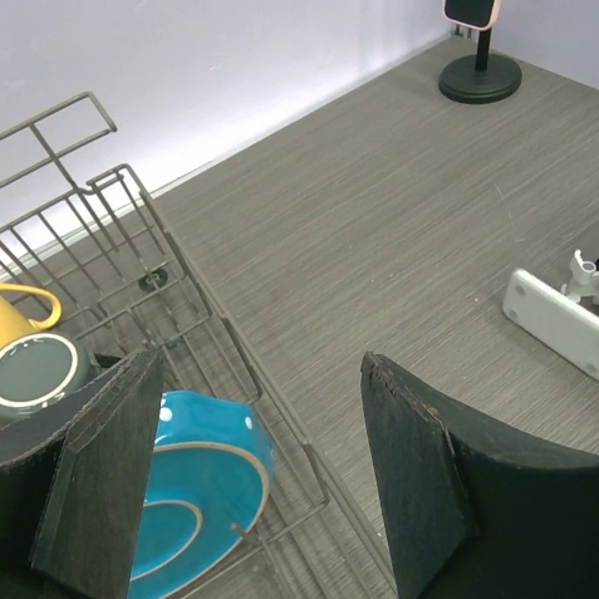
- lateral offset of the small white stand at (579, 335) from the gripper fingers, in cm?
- Right: 26.2 cm
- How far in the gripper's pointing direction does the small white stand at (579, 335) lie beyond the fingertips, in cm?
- 15.8 cm
